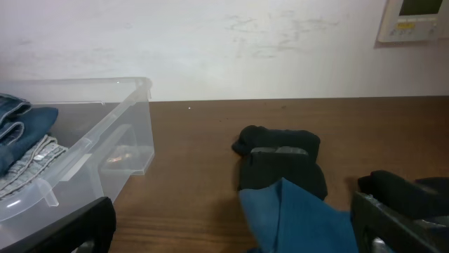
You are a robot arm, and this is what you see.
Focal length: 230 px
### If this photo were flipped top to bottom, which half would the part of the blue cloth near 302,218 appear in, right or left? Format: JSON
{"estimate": "right"}

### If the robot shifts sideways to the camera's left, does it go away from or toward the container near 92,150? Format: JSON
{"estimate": "toward"}

